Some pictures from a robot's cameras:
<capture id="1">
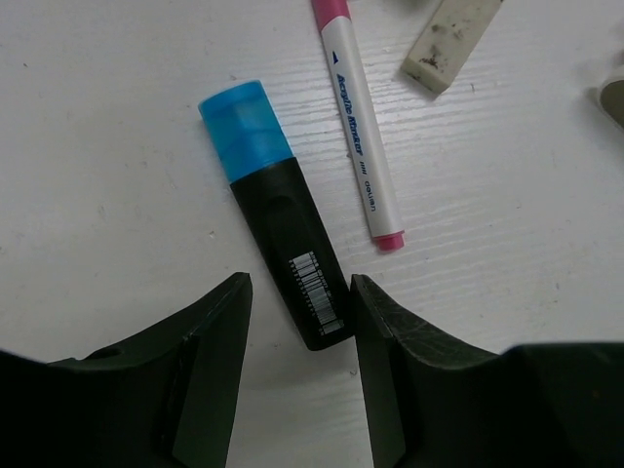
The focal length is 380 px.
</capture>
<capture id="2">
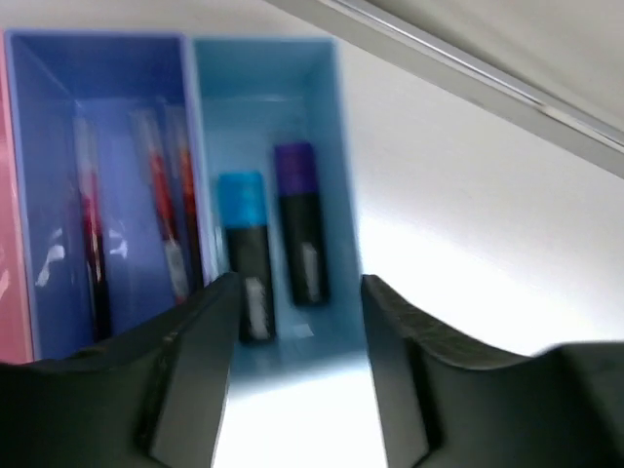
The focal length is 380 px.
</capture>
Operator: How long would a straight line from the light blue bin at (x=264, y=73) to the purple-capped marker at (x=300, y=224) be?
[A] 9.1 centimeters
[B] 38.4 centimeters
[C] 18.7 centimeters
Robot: A
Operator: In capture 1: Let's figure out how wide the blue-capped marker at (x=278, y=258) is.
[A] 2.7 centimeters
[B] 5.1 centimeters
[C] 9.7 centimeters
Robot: A
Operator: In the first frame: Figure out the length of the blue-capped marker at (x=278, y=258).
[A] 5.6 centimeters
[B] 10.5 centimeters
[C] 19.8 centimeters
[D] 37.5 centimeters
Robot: B
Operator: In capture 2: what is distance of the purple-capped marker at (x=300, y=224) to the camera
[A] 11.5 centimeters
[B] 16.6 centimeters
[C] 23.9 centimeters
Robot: C
